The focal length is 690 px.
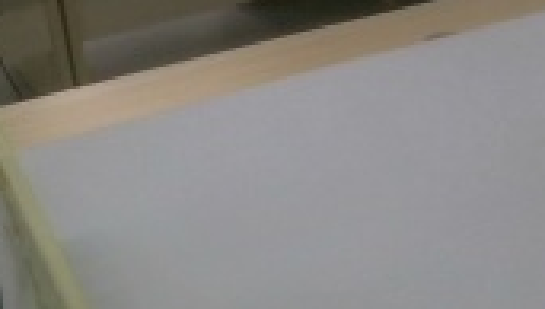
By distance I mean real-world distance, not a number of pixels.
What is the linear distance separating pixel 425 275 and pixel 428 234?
0.031 metres

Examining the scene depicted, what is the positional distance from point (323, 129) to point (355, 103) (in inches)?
1.56

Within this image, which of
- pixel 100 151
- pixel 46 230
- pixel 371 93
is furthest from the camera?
pixel 371 93

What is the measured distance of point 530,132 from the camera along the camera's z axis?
431 millimetres

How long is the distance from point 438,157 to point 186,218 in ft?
0.500

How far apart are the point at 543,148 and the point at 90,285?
27.3cm

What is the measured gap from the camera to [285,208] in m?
0.367

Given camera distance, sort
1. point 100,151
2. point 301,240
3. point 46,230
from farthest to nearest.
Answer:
1. point 100,151
2. point 301,240
3. point 46,230

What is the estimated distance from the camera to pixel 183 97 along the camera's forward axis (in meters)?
0.510

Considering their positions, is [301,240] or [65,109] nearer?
[301,240]

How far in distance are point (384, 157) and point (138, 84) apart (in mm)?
211

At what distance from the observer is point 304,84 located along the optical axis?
1.580 feet

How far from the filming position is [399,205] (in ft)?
1.212

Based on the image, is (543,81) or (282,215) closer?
(282,215)

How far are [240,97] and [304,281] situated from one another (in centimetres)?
18.1

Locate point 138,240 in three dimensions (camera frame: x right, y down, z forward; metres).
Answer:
(-0.068, 0.044, 0.344)

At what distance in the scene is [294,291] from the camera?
31.5 centimetres

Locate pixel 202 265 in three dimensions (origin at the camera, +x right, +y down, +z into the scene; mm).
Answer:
(-34, 54, 329)

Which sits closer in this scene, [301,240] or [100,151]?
[301,240]

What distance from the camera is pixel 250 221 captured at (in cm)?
35.7

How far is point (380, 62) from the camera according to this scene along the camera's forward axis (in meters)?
0.509

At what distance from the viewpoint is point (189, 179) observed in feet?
1.271

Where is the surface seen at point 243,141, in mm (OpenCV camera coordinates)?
(-18, -7, 421)
